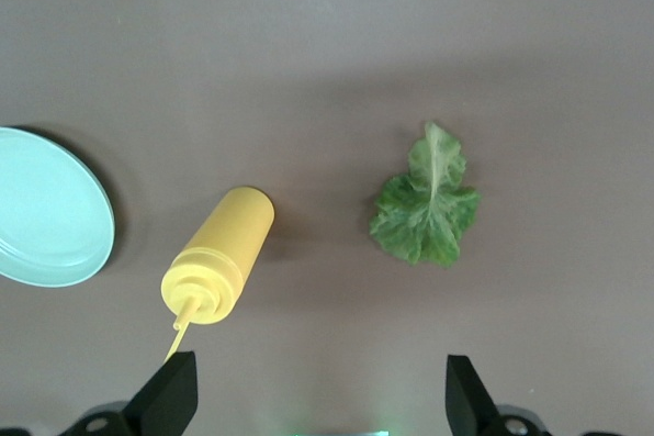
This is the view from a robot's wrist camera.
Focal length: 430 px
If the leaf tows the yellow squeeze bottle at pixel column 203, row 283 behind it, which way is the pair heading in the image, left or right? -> Right
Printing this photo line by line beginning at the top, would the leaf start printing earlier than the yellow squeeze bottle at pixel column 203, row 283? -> Yes
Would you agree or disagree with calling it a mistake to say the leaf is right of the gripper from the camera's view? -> Disagree
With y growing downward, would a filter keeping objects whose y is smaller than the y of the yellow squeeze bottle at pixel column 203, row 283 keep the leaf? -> Yes
